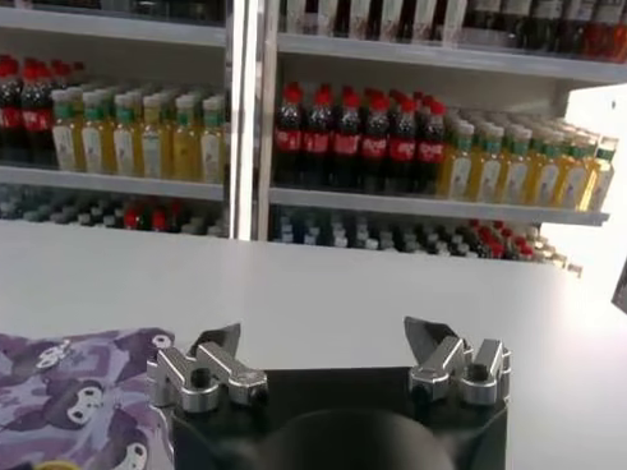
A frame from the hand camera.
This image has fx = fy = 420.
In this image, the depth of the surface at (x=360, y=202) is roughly 105 cm.
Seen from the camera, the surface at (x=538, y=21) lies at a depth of 98 cm.
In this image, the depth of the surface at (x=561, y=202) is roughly 107 cm.
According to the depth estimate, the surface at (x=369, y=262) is 51 cm from the camera.
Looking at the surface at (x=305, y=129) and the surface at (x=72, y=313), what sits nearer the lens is the surface at (x=72, y=313).
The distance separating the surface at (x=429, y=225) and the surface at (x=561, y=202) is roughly 37 cm.
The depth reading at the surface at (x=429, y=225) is 132 cm.
